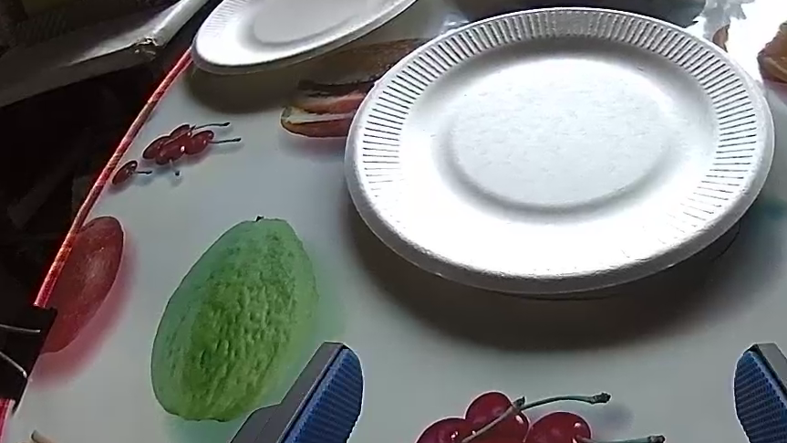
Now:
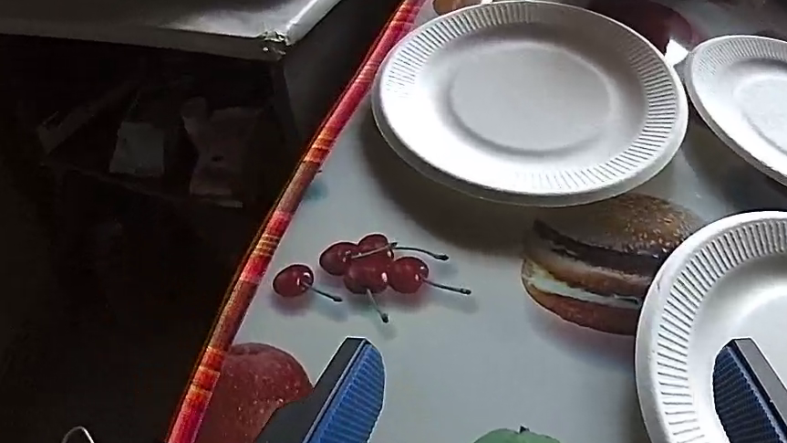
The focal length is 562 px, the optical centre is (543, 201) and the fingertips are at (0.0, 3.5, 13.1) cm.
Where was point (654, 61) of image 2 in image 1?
out of view
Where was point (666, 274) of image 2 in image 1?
[383, 80]
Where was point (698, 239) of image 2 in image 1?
[420, 50]
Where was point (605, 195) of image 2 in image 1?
[346, 41]
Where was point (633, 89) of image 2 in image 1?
out of view
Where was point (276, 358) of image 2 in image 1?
[104, 222]
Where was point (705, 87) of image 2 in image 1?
out of view
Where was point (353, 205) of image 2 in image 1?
[172, 115]
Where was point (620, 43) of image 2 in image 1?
out of view
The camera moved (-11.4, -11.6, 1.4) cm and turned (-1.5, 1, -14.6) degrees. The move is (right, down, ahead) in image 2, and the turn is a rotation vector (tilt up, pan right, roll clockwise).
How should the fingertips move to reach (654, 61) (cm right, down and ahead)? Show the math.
Same point in image 1: out of view, so can't triangulate
Estimated depth ≈ 33.6 cm
Right of the camera ≈ 6.9 cm
Down from the camera ≈ -8.7 cm
Offset = (right, down, depth) - fingertips = (6.9, -8.7, 33.6) - (0.0, 3.5, 13.1) = (6.9, -12.2, 20.5) cm
Would closing now pinch that exact spot? no
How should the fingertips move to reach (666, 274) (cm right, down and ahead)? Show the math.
Same point in image 1: (383, 80)
Lens distortion: small
Without the rotation = (383, 80) rotated by (1.5, -1, 14.6) degrees = (409, 26)
Parallax in x = 409 - 666 = -257 px
Pixels from centre = 409 - 543 = -134 px
Depth = (focal length · move right - pixels from centre · move ahead) / parallax = (562 · (-11.4) - (-134) · 1.4) / (-257) = (-6406.8 - (-187.6)) / (-257) = -6219.2 / (-257) = 24.2 cm
Right of the camera = (x - centre x) · depth / focal length = (666 - 543) · 24.2 / 562 = 5.3 cm
Down from the camera = (y - centre y) · depth / focal length = (274 - 201) · 24.2 / 562 = 3.1 cm
Offset = (right, down, depth) - fingertips = (5.3, 3.1, 24.2) - (0.0, 3.5, 13.1) = (5.3, -0.4, 11.1) cm
Would closing now pinch that exact spot? no
